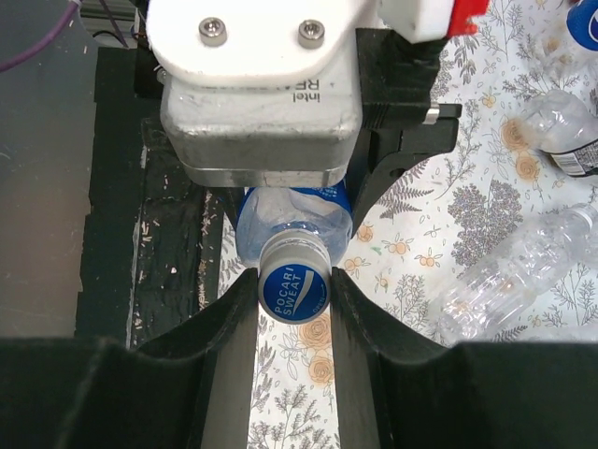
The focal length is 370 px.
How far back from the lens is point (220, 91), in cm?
It's about 7.2 cm away.

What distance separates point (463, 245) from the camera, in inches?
16.3 in, roughly.

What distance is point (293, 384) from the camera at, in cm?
Maybe 38.4 cm.

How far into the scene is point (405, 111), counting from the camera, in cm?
Close to 7.7 cm.

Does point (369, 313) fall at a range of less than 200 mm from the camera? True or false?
True

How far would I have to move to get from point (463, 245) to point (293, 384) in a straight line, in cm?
That's roughly 24.3 cm.

